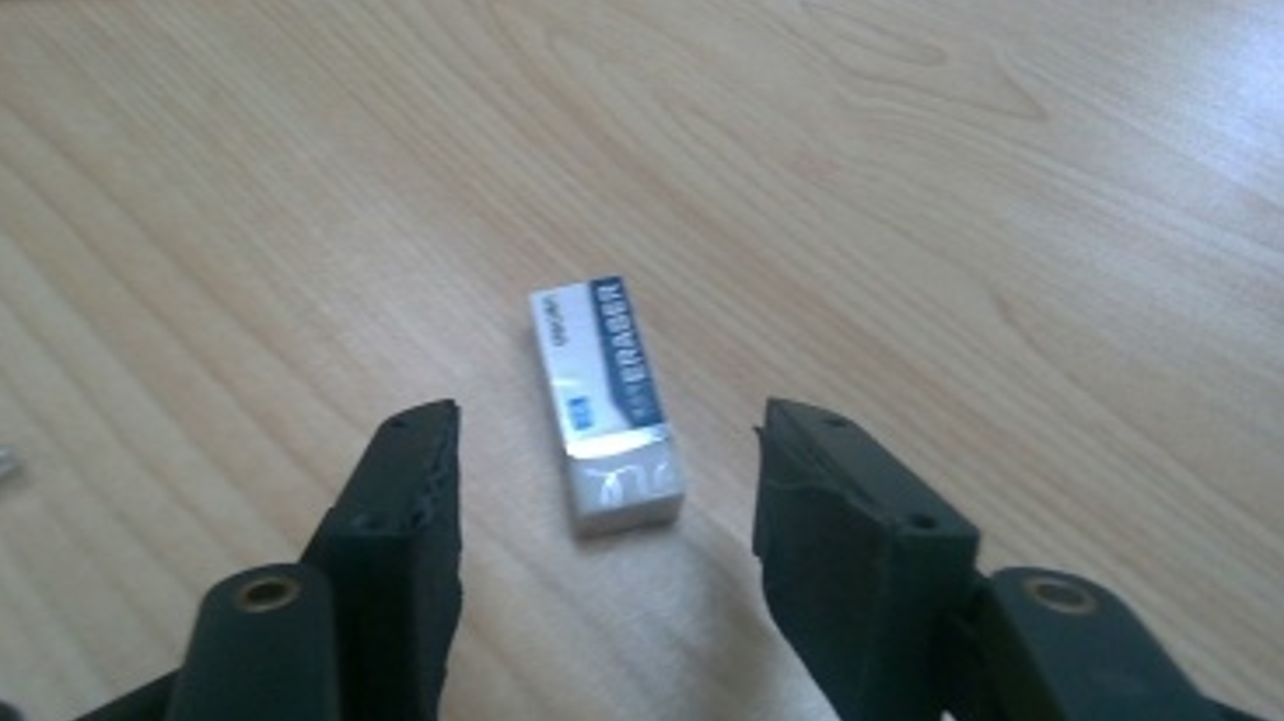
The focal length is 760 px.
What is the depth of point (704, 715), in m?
0.114
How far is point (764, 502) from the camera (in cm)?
9.5
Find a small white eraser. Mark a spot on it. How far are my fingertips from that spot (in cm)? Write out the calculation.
Where the fingertips would meet: at (604, 460), depth ≈ 11.2 cm
Small white eraser: at (607, 404), depth ≈ 12.6 cm
Forward = object depth - fingertip depth = 12.6 - 11.2 = 1.4 cm
Right of the fingertips ≈ 0.1 cm
Down from the fingertips ≈ -0.8 cm
Distance = sqrt(forward^2 + right^2 + down^2) = sqrt(1.4^2 + 0.1^2 + (-0.8)^2) = 1.6 cm
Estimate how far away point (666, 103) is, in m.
0.171
